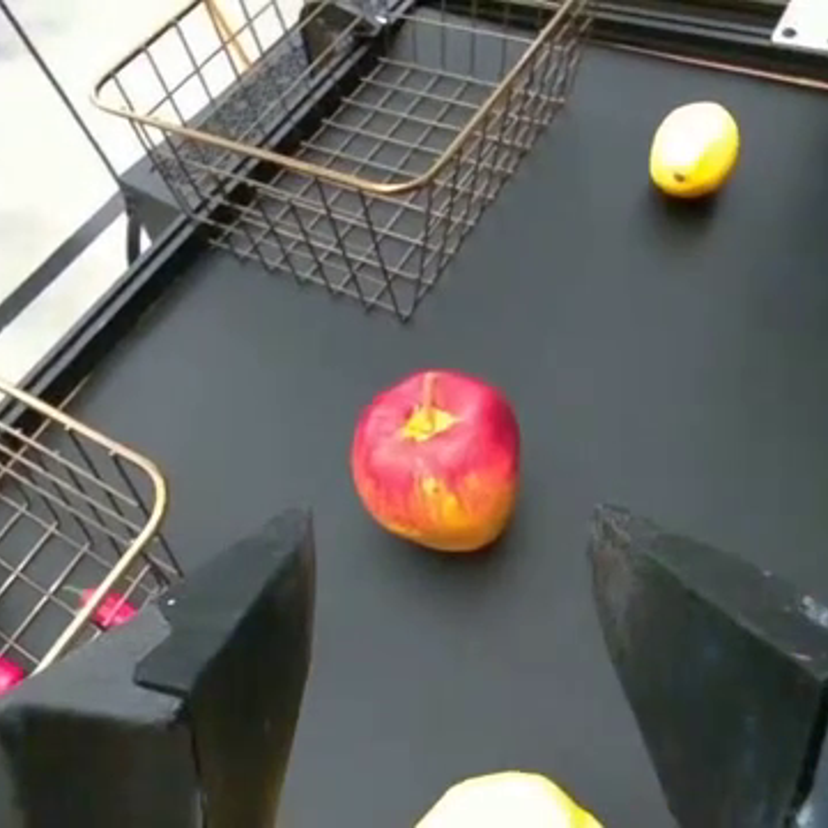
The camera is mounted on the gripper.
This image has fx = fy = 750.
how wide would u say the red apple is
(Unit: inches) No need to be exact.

3 inches

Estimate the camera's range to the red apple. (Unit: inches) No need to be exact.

12 inches

